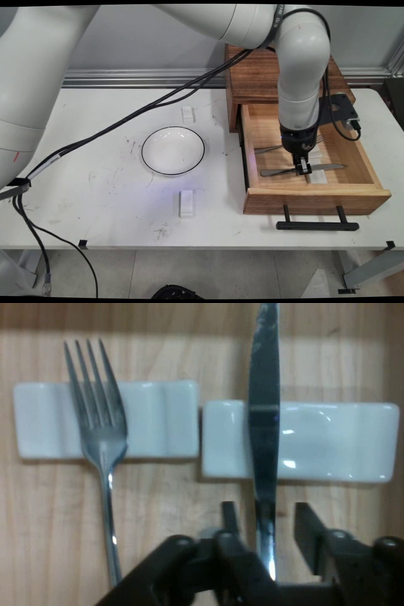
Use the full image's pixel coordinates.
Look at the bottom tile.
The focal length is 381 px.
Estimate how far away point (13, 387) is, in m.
0.227
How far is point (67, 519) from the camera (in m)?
0.243
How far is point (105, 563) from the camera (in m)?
0.241
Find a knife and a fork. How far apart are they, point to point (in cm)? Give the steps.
Knife: at (263, 429), depth ≈ 21.7 cm
Fork: at (97, 435), depth ≈ 22.3 cm
Offset across the image ≈ 9.5 cm
Depth offset = 22.3 - 21.7 = 0.6 cm
Distance = √(offset across the image² + depth offset²) = √(9.5² + 0.6²) = 9.5 cm
